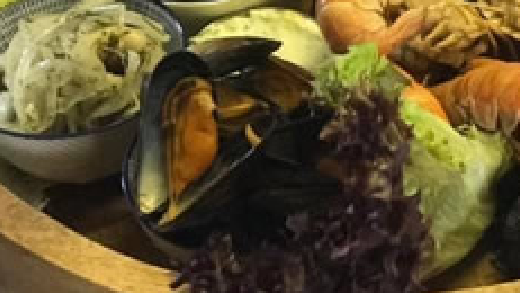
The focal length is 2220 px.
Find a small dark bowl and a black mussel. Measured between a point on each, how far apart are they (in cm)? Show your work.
Small dark bowl: pixel (48, 147), depth ≈ 91.1 cm
Black mussel: pixel (221, 138), depth ≈ 87.6 cm
Difference in the image plane ≈ 7.5 cm
Depth difference = 91.1 - 87.6 = 3.5 cm
Distance = sqrt(difference in the image plane^2 + depth difference^2) = sqrt(7.5^2 + 3.5^2) = 8.3 cm
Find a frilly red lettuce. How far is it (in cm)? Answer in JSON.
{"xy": [318, 267], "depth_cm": 81.7}
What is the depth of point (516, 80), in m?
0.904
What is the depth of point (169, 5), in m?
0.976
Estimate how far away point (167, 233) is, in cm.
86.1
